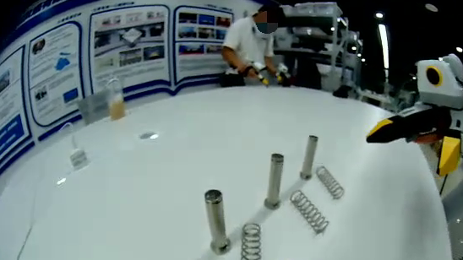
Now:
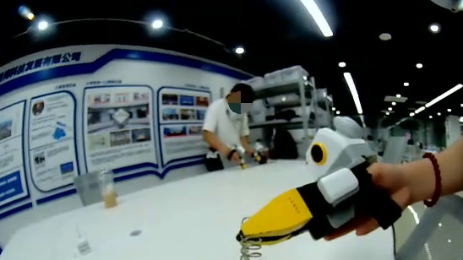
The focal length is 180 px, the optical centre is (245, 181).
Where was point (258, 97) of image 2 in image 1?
[283, 25]
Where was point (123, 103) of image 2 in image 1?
[135, 23]
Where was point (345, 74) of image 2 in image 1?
[381, 26]
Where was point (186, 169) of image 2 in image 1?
[201, 87]
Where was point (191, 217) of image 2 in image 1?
[216, 120]
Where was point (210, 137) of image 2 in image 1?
[231, 54]
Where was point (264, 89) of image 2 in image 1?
[293, 17]
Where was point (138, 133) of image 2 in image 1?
[150, 51]
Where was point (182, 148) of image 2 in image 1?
[198, 67]
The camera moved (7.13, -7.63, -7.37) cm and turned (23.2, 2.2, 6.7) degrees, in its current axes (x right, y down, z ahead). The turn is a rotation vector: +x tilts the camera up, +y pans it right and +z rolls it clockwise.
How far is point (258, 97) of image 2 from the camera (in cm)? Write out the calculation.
Same point in image 1: (283, 25)
Lens distortion: too large to triangulate
Depth ≈ 293.0 cm
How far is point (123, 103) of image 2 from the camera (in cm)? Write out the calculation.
Same point in image 1: (135, 23)
Lens distortion: too large to triangulate
Depth ≈ 163.7 cm
